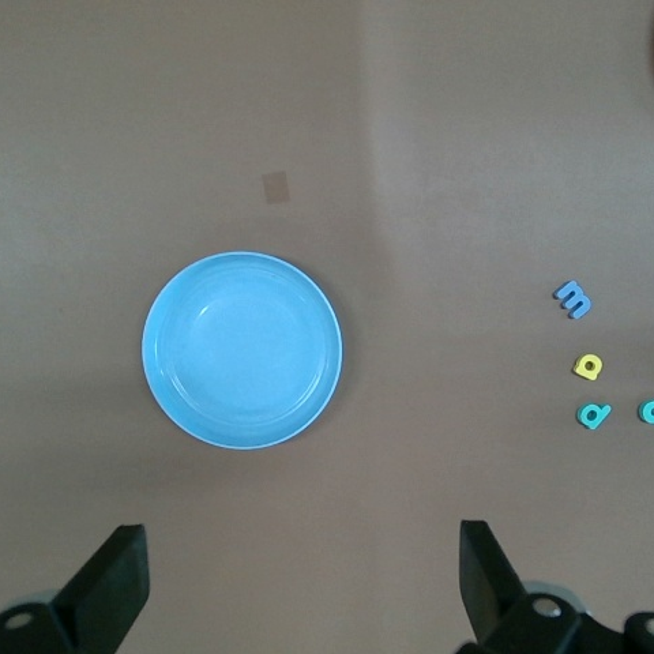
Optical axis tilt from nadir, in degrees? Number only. 5
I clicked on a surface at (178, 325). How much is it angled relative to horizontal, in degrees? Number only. 20
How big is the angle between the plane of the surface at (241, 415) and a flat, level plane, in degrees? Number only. 13
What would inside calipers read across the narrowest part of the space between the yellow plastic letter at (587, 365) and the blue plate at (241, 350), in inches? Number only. 9.7
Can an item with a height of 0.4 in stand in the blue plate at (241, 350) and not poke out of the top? yes
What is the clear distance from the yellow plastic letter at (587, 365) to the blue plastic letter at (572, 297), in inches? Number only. 1.6
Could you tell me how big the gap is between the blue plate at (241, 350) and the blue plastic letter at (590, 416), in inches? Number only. 10.2
